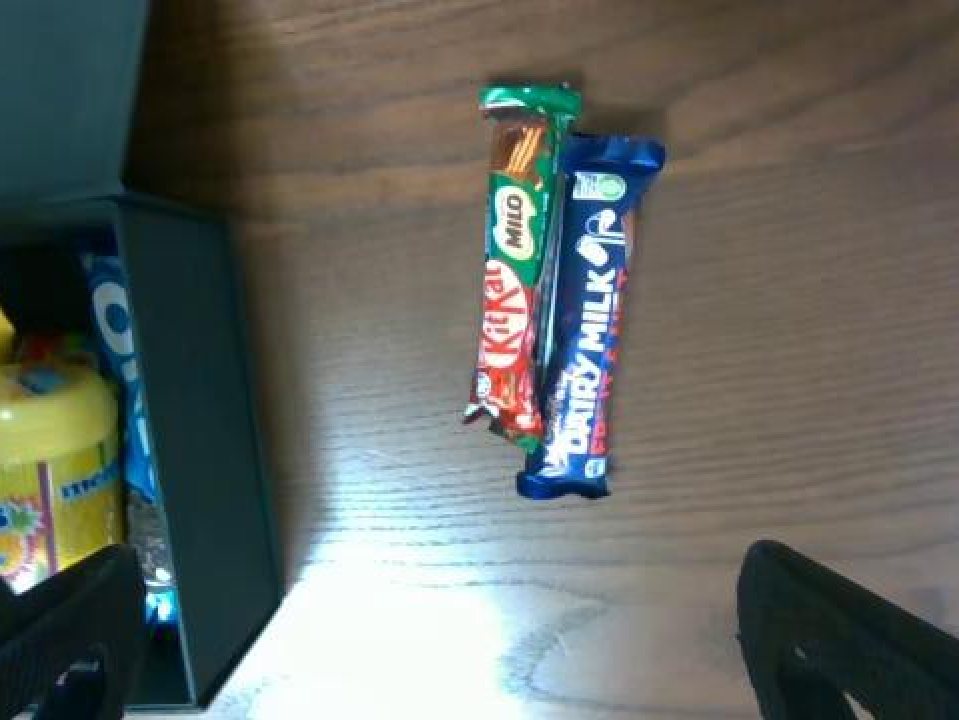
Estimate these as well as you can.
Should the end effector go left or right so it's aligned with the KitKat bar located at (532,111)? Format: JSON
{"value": "right"}
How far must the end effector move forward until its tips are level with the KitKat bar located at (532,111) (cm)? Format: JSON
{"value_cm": 19}
